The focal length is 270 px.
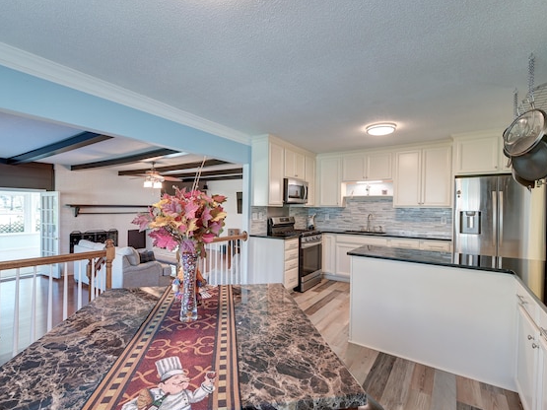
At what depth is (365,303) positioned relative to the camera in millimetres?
2620

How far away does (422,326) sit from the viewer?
235 cm

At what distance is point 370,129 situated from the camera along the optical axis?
335 cm

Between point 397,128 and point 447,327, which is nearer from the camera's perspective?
point 447,327

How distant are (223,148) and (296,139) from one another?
3.91 ft

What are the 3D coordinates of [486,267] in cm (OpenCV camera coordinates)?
(161, 48, 208)

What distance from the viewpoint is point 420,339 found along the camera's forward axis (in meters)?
2.36

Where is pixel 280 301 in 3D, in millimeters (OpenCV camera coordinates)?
(35, 526, 1464)

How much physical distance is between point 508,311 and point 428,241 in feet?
7.10

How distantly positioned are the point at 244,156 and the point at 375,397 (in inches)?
125

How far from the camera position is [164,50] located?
70.2 inches

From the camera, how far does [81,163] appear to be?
569cm

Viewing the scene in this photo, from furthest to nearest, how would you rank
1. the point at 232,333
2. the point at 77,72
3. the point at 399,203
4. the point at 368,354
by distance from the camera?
the point at 399,203
the point at 368,354
the point at 77,72
the point at 232,333

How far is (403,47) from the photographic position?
1753 mm

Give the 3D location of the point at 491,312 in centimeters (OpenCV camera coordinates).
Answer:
(166, 82, 209)

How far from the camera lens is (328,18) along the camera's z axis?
1.48 meters

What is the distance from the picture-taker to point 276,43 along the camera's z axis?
171 centimetres

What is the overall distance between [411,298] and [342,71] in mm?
1990

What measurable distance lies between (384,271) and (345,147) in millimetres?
2662

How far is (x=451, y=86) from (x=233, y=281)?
11.4 ft

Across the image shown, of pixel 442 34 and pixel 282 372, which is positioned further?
pixel 442 34

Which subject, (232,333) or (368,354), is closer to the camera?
(232,333)

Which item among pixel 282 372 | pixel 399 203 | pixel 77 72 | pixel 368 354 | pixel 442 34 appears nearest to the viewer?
pixel 282 372
